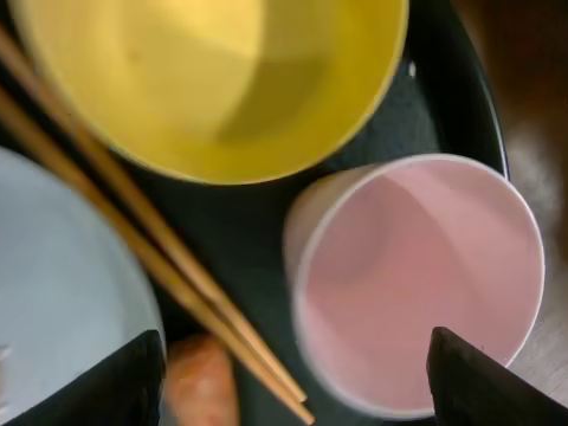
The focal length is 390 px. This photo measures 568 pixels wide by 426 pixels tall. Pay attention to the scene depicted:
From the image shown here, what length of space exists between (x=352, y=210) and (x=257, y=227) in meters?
0.047

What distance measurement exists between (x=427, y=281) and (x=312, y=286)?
0.060 metres

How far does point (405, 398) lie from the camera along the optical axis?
0.114m

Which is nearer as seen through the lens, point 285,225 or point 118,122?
point 118,122

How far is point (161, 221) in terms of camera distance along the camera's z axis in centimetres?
17.4

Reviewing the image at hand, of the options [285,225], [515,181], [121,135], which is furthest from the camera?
[515,181]

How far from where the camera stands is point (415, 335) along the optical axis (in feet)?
0.448

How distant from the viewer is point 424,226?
0.159 meters

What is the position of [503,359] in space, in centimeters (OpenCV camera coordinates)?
(6.7, 4.4, 11.3)

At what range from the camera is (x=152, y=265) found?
17.4cm

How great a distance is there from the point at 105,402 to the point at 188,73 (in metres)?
0.135

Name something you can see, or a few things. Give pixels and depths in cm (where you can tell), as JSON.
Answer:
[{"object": "grey-green plate", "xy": [26, 260], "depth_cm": 16.7}, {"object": "pink cup", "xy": [417, 272]}, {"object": "yellow bowl", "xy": [204, 71], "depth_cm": 16.7}, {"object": "wooden chopsticks", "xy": [128, 191], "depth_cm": 16.9}]

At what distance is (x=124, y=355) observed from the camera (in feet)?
0.258

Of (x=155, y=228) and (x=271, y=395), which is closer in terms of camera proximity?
(x=155, y=228)

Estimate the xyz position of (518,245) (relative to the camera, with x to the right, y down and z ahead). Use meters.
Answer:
(0.072, 0.010, 0.114)

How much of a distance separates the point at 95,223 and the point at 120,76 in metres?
0.060

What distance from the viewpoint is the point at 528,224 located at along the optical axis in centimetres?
11.0

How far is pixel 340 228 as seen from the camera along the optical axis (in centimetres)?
19.0
